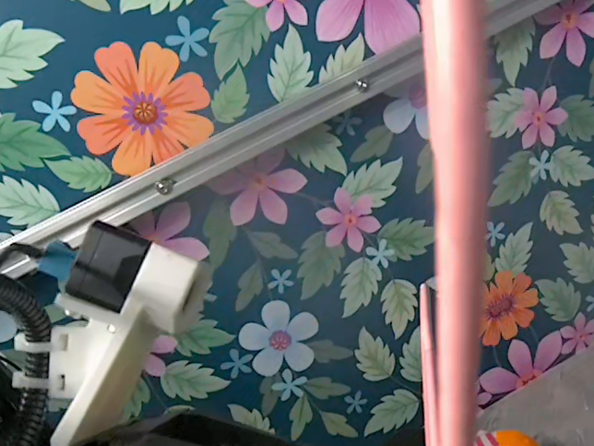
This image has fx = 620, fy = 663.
1. Tell me the distance from the viewpoint to the spot at (390, 348). A rough figure will do.
0.77 metres
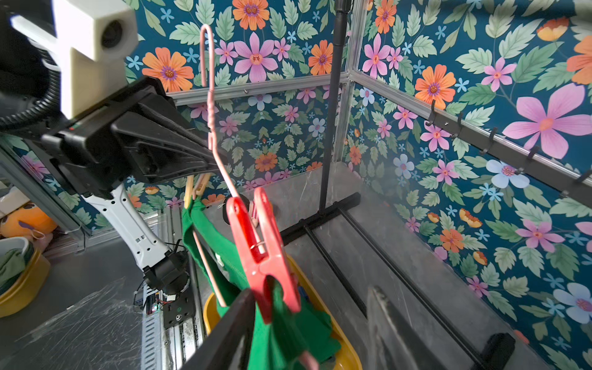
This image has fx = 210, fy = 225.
2. Tell me the distance from the viewpoint to the spot at (501, 19). A rough figure will do.
0.43 metres
